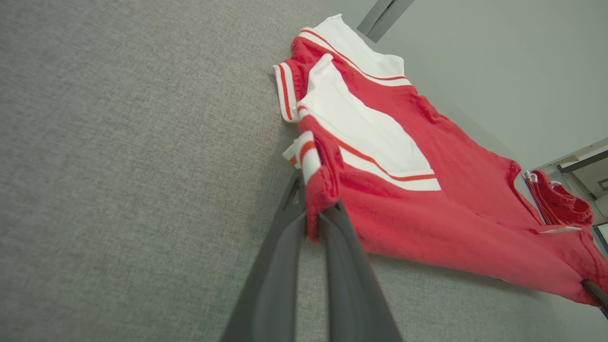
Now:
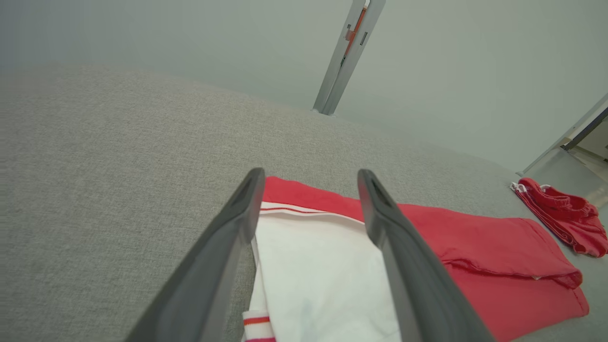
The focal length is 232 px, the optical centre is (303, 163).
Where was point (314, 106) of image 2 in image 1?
hidden
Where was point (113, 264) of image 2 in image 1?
[139, 85]
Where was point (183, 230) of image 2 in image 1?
[221, 80]
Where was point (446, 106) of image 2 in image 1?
[485, 81]
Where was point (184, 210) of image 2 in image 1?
[223, 62]
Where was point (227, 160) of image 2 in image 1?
[273, 33]
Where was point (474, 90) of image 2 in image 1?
[520, 73]
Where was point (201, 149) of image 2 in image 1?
[246, 11]
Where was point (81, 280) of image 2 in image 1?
[100, 87]
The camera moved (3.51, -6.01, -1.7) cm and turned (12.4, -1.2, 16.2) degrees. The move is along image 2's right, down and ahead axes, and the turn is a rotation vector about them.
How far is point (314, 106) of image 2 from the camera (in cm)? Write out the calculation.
In image 1: hidden, so can't triangulate
Estimated depth ≈ 76.2 cm
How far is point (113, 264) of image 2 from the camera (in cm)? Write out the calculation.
In image 1: (139, 85)
Lens distortion: too large to triangulate
Estimated depth ≈ 15.7 cm
